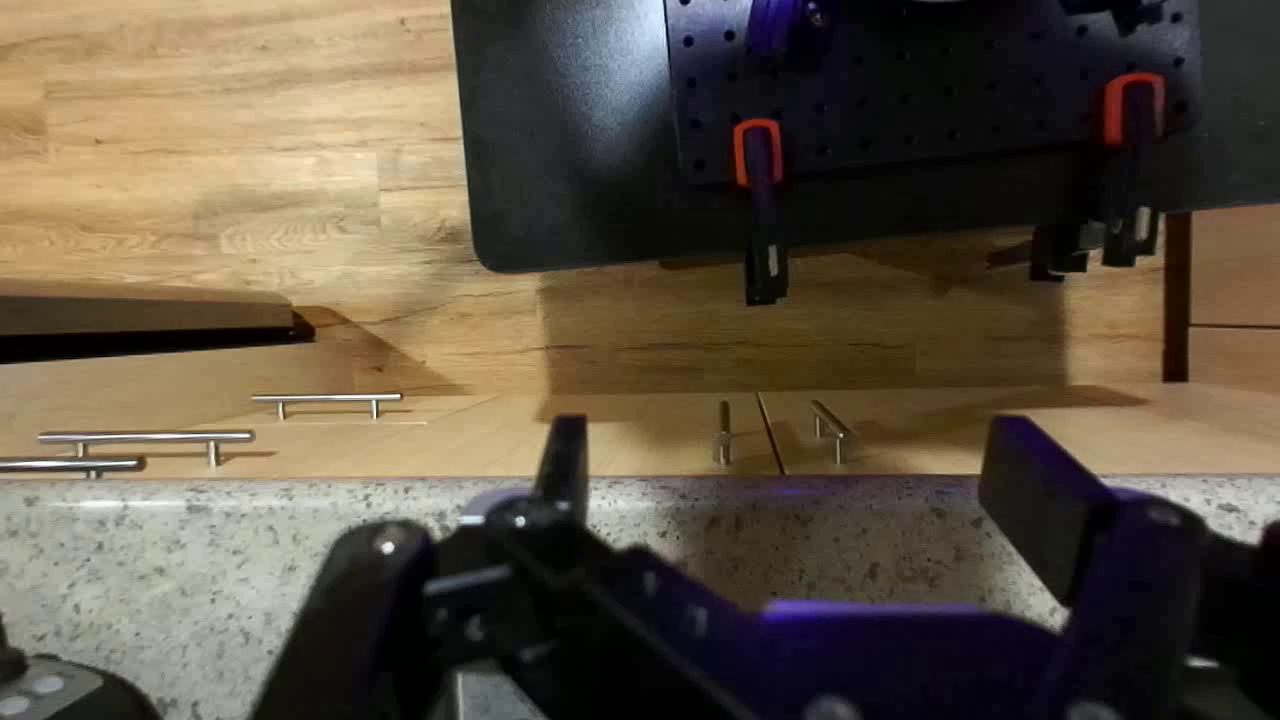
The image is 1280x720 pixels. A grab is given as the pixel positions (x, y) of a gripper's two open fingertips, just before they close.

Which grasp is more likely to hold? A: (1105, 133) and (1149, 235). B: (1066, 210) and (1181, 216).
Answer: B

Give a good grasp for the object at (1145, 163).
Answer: [[1092, 171], [1166, 170]]

